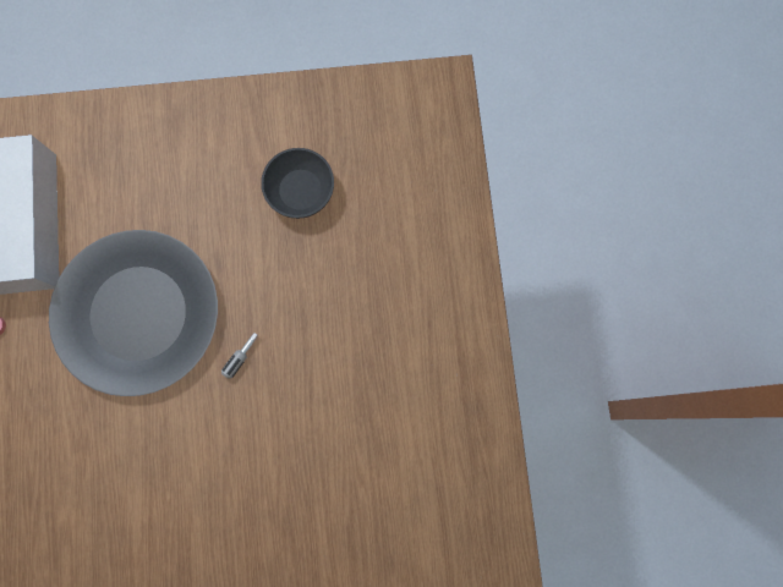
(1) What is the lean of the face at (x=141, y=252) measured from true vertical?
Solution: Around 69°
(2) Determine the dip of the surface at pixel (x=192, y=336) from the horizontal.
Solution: Around 21°
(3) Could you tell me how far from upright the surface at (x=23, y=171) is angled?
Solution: Around 90°
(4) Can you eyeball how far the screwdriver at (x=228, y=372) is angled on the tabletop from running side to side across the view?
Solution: Around 55°
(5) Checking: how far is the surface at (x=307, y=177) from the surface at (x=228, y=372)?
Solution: Around 32 cm
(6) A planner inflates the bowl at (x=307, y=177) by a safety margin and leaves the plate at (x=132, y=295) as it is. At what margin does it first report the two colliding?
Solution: Around 13 cm
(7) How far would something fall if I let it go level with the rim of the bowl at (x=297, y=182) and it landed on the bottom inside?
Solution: Around 3 cm
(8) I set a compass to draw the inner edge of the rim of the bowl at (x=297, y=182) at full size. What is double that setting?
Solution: Around 10 cm
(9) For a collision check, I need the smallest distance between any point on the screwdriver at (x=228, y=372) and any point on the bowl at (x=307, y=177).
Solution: Around 18 cm
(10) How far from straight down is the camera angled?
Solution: Around 10°
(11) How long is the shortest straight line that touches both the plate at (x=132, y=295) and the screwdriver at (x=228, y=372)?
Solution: Around 3 cm
